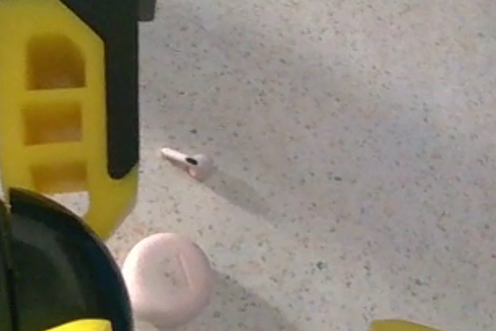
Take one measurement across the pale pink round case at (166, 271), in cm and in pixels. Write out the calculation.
Real size ≈ 5.0 cm
Opposite edges: (156, 233), (182, 324)
Size in the image = √((182 − 156)² + (324 − 233)²) = 95 px
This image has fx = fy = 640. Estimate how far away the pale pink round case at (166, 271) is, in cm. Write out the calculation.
Distance from the camera = focal length × real size / size in the image = 640 × 5.0 / 95 = 33.7 cm
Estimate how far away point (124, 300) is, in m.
0.103
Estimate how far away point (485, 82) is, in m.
0.544
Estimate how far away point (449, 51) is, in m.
0.546
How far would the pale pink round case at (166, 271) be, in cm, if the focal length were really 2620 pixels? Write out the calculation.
Distance from the camera = focal length × real size / size in the image = 2620 × 5.0 / 95 = 137.9 cm
